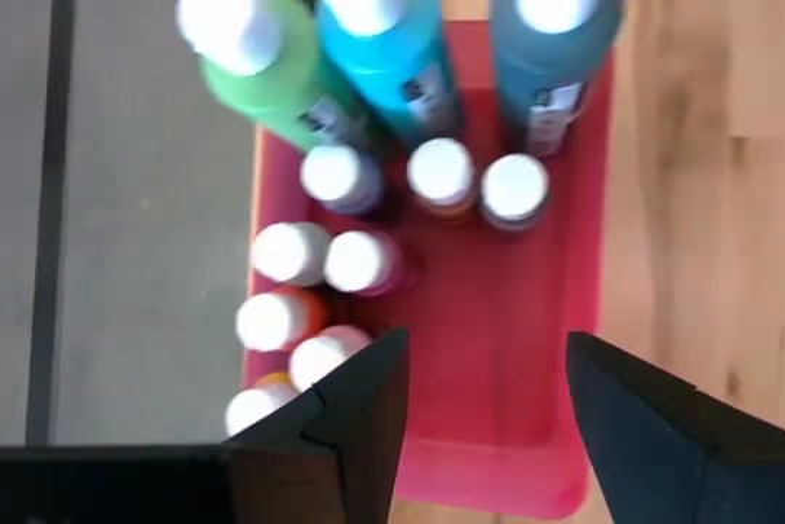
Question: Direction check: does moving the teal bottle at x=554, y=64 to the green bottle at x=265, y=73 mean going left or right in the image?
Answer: left

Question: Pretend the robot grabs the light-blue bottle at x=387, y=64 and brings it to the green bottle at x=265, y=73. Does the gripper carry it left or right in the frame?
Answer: left

